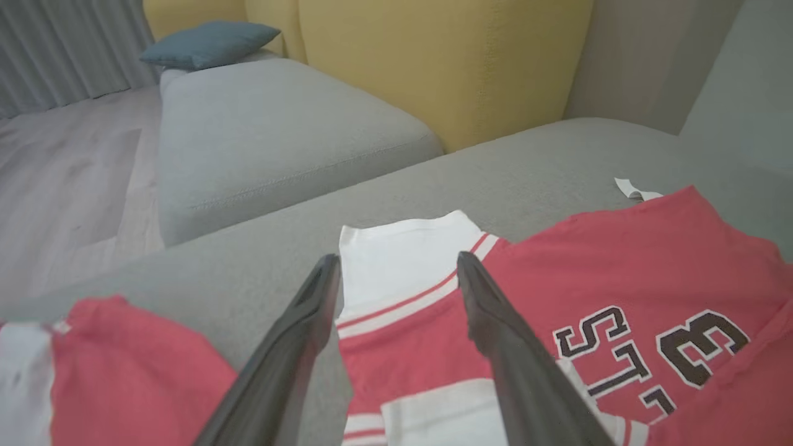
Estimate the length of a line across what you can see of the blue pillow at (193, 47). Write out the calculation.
Actual size ≈ 64.3 cm
Edge pixels: (140, 58), (279, 31)
Apparent size = √((279 - 140)² + (58 - 31)²) = 142 px
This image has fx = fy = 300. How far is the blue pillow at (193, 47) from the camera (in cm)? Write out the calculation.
Depth = focal length · actual size / apparent size = 300 · 64.3 / 142 = 135.8 cm
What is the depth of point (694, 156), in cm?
43.7
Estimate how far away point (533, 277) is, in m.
0.252
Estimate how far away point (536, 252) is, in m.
0.268
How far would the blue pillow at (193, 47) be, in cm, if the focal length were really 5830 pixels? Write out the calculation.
Depth = focal length · actual size / apparent size = 5830 · 64.3 / 142 = 2639.9 cm
